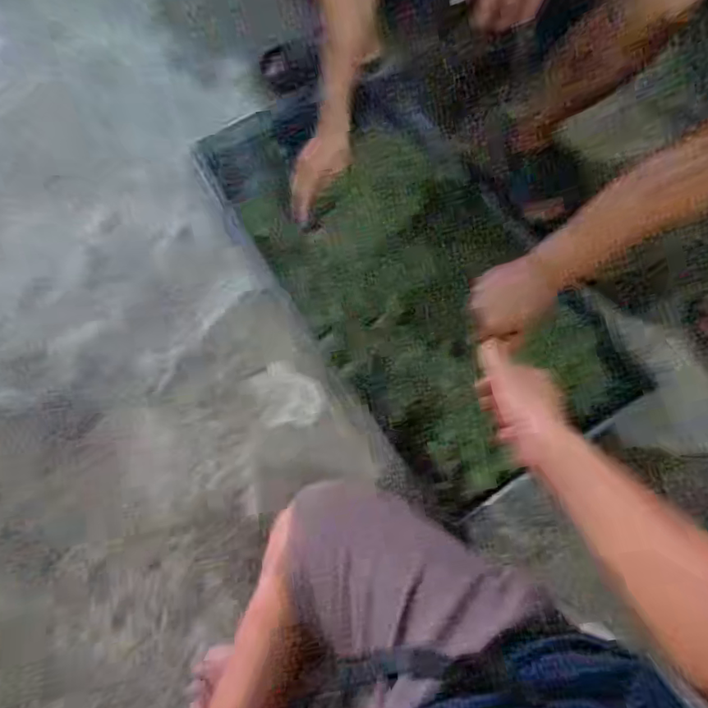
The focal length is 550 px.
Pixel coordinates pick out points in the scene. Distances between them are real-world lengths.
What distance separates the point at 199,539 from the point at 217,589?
0.235ft

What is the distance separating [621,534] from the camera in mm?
422

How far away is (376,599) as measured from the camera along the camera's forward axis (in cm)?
50.6

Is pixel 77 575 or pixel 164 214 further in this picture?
pixel 164 214

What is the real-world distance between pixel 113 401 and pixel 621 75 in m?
0.868

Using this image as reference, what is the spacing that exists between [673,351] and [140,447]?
30.98 inches

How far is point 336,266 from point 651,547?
573 millimetres

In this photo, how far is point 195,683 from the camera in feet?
2.312

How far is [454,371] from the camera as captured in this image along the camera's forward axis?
795 mm

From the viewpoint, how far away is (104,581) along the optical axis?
0.754m

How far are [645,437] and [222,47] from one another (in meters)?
1.306

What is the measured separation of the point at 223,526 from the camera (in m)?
0.785

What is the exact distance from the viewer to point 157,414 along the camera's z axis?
855 mm

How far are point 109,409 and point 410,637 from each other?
59.6 cm

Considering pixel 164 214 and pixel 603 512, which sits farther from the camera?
pixel 164 214

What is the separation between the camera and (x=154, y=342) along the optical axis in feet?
3.105

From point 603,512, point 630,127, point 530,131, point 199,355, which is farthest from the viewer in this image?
point 199,355

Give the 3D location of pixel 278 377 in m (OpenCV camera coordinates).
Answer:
(-0.120, 0.037, 0.878)

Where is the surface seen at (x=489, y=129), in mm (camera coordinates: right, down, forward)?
(210, -348, 852)

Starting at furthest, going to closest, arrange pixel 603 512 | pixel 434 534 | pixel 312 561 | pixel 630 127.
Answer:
1. pixel 630 127
2. pixel 434 534
3. pixel 312 561
4. pixel 603 512

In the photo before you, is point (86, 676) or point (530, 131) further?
point (530, 131)

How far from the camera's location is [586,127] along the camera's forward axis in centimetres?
78.9

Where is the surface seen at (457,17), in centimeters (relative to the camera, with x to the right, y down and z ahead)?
(14.9, -48.6, 79.3)
